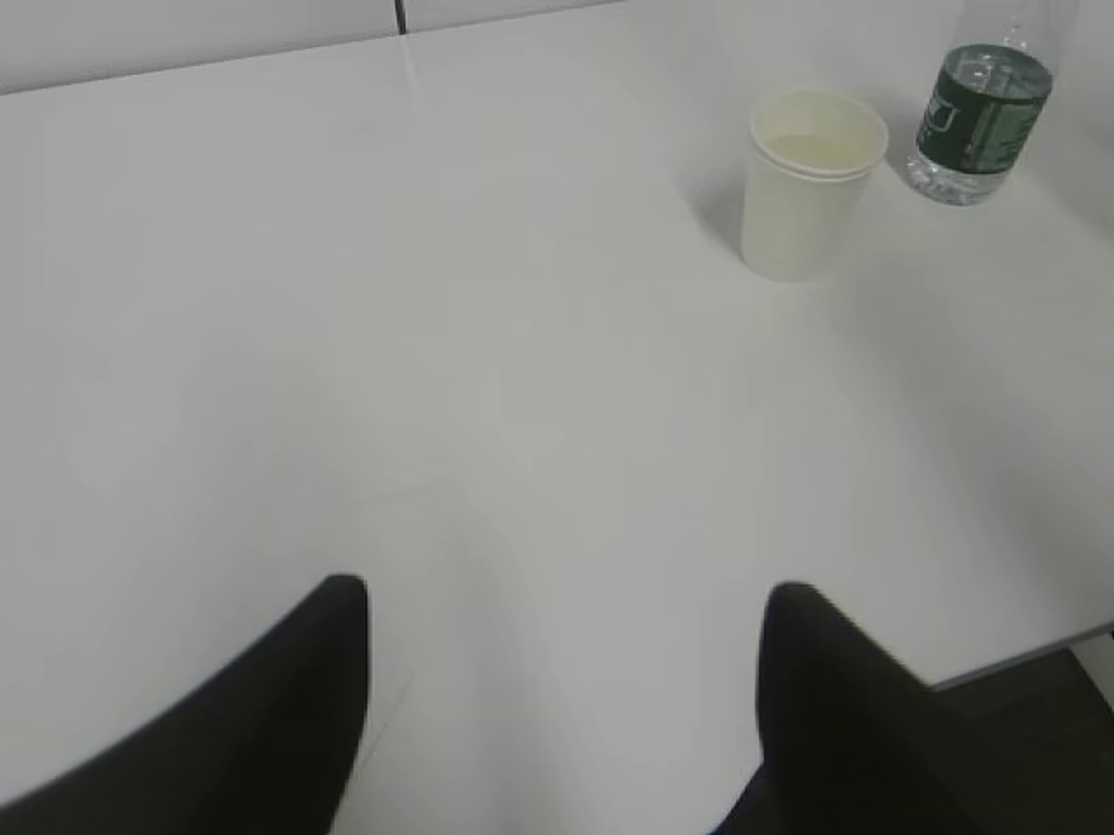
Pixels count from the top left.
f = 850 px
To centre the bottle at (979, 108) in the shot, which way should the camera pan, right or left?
right
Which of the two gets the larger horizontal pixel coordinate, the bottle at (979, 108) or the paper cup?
the bottle
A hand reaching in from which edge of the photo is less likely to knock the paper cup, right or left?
left
